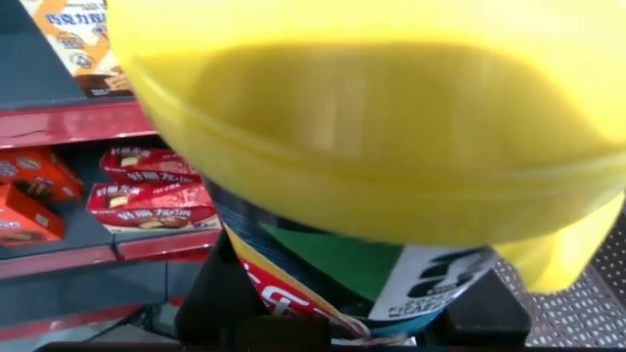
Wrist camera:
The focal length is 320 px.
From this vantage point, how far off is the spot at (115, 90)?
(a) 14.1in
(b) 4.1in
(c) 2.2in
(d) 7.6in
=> a
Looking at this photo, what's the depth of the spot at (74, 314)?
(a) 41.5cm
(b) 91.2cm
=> b
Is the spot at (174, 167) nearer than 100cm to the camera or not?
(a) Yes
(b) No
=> a
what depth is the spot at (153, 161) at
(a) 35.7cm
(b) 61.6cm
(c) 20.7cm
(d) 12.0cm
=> b
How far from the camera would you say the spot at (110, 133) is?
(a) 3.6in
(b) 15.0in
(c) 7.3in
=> b
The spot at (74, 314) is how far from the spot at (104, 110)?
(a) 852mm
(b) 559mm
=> a
